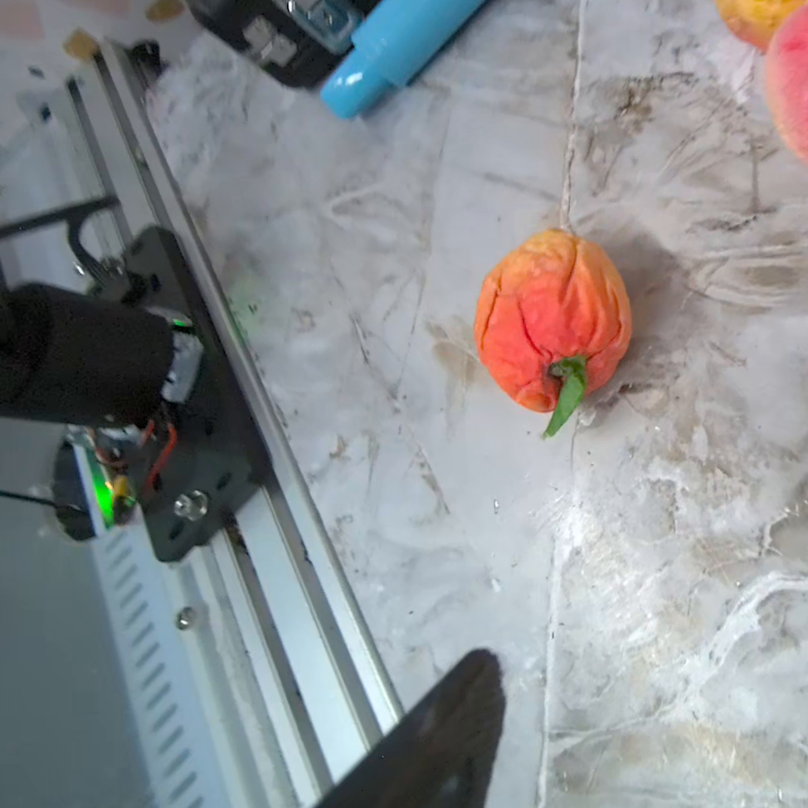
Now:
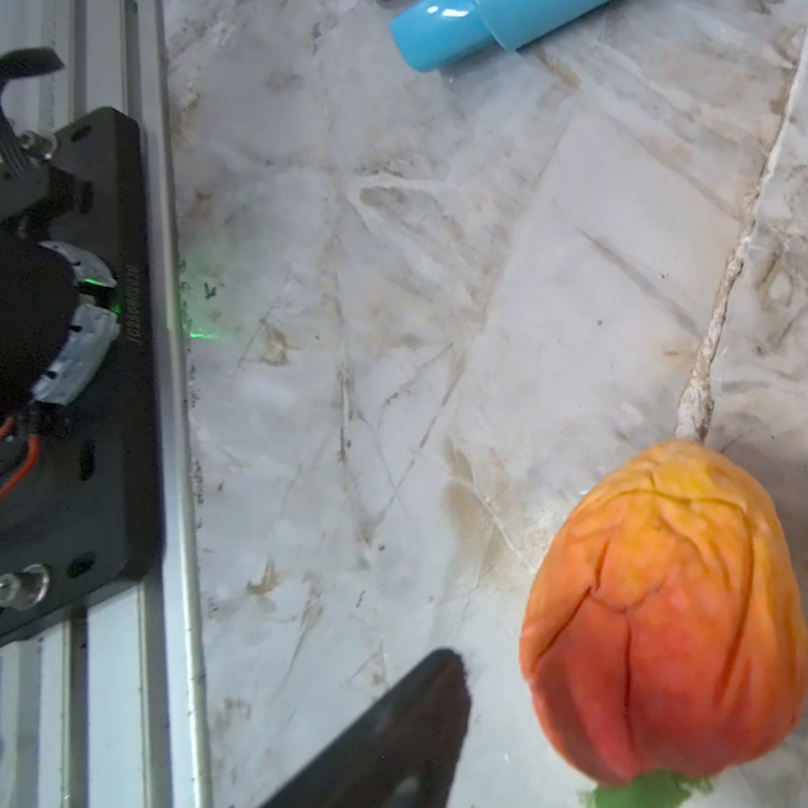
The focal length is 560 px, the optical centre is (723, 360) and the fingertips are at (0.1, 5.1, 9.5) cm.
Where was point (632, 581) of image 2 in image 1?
[515, 278]
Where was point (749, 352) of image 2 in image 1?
[588, 197]
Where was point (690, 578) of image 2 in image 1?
[542, 264]
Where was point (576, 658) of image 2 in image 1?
[498, 323]
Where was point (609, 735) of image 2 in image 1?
[522, 346]
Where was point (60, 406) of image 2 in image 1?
[180, 404]
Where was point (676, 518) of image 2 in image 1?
[532, 247]
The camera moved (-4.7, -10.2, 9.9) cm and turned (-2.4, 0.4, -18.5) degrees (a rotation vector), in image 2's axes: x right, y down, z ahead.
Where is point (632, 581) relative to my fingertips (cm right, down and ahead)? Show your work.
In image 1: (515, 278)
Lens distortion: small
Without the rotation = (515, 278) rotated by (2.4, -0.4, 18.5) degrees = (550, 191)
Shift in y = 191 − 581 = -390 px
Pixels from centre = 191 − 360 = -169 px
Depth = (focal length × move down − pixels from centre × move ahead) / shift = (560 × (-10.2) − (-169) × 9.9) / (-390) = (-5712 − (-1673.1)) / (-390) = -4038.9 / (-390) = 10.4 cm
Right of the camera ≈ -1.7 cm
Down from the camera ≈ 3.8 cm
Offset = (right, down, depth) − fingertips = (-1.7, 3.8, 10.4) − (0.1, 5.1, 9.5) = (-1.8, -1.3, 0.9) cm
Between the fingers? maybe
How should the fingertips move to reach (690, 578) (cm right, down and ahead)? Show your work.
In image 1: (542, 264)
Lens distortion: small
Without the rotation = (542, 264) rotated by (2.4, -0.4, 18.5) degrees = (580, 186)
Shift in y = 186 − 578 = -392 px
Pixels from centre = 186 − 360 = -174 px
Depth = (focal length × move down − pixels from centre × move ahead) / shift = (560 × (-10.2) − (-174) × 9.9) / (-392) = (-5712 − (-1722.6)) / (-392) = -3989.4 / (-392) = 10.2 cm
Right of the camera ≈ -0.6 cm
Down from the camera ≈ 3.7 cm
Offset = (right, down, depth) − fingertips = (-0.6, 3.7, 10.2) − (0.1, 5.1, 9.5) = (-0.7, -1.4, 0.7) cm
Between the fingers? maybe
